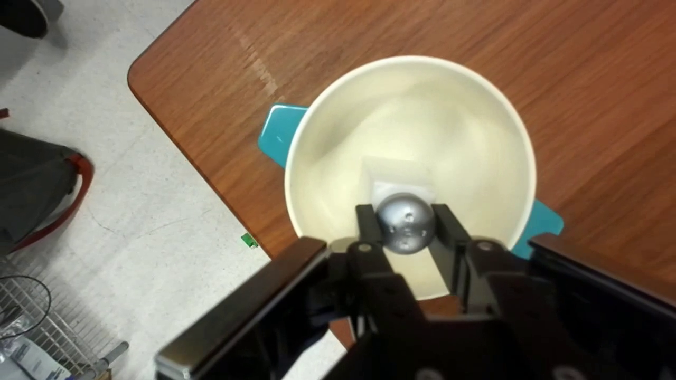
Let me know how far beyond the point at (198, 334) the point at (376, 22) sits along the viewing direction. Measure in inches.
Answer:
6.6
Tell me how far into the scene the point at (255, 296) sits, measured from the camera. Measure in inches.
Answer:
3.8
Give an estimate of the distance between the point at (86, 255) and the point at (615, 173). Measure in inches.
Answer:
48.3
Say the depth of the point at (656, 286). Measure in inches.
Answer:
3.8
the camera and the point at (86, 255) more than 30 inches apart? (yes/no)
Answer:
yes
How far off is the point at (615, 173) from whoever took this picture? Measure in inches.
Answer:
9.9
